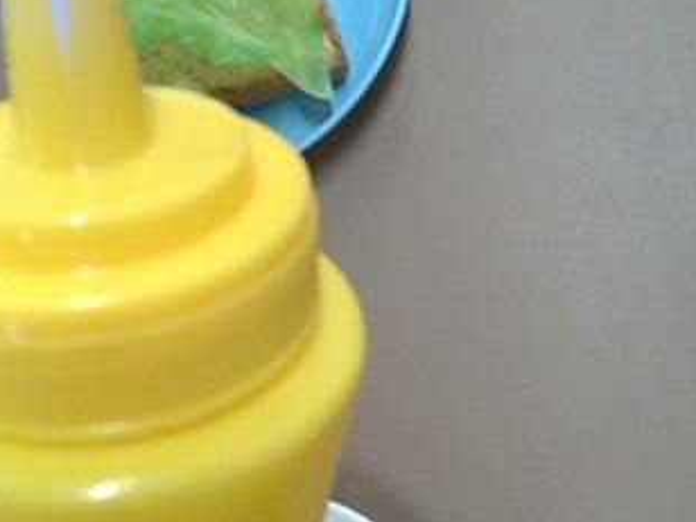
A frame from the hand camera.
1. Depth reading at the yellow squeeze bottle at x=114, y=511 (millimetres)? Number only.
60
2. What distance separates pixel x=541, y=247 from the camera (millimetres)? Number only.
369
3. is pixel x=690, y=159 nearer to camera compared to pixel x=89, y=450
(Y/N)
N.
